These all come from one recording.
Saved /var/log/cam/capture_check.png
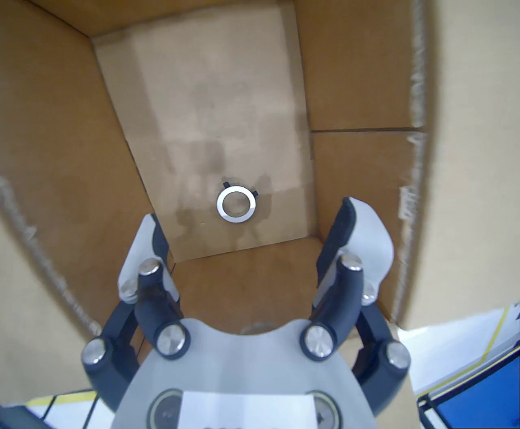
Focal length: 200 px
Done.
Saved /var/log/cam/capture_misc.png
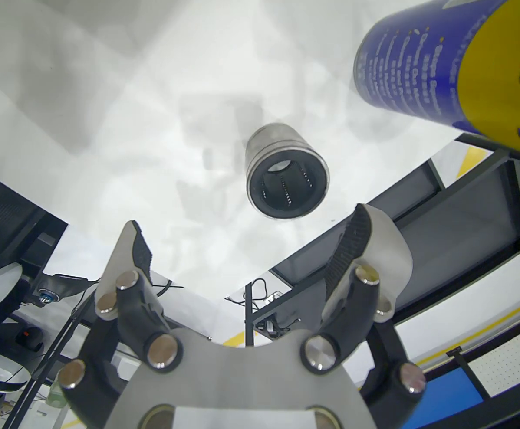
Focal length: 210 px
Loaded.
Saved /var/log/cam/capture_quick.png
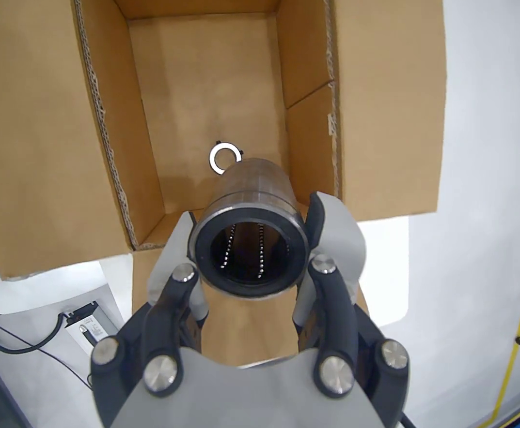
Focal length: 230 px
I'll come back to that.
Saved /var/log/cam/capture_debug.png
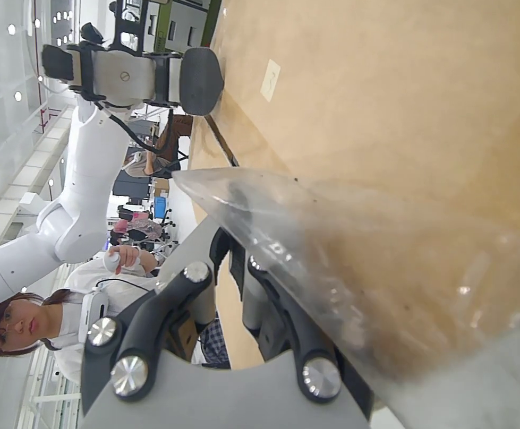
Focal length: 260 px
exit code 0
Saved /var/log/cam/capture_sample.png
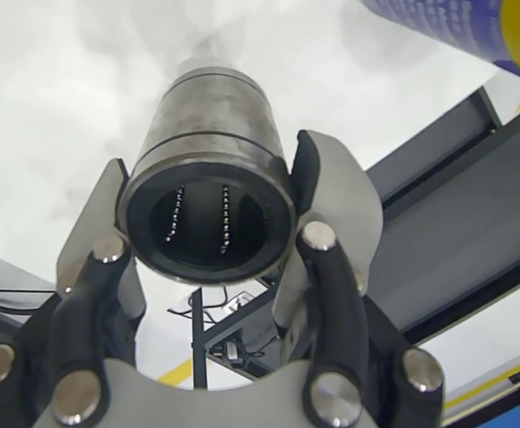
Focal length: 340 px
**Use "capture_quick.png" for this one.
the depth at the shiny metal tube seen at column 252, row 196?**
9.7 centimetres

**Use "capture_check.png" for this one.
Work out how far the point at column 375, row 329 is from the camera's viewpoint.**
7.3 centimetres

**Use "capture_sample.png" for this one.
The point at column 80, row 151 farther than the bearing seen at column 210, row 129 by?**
9.5 centimetres

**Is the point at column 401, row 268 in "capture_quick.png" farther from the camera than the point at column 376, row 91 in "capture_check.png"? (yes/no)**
yes

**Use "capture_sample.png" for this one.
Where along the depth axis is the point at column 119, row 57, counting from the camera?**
16.2 centimetres

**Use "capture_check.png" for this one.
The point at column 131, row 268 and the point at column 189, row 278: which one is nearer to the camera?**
the point at column 131, row 268

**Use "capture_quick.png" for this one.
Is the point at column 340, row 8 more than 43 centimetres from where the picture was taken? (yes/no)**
no

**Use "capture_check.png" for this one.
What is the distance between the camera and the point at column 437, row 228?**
10.9 centimetres

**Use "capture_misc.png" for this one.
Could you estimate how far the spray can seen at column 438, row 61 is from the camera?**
8.4 centimetres

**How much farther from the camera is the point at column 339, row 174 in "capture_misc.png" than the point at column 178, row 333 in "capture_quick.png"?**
13.2 centimetres

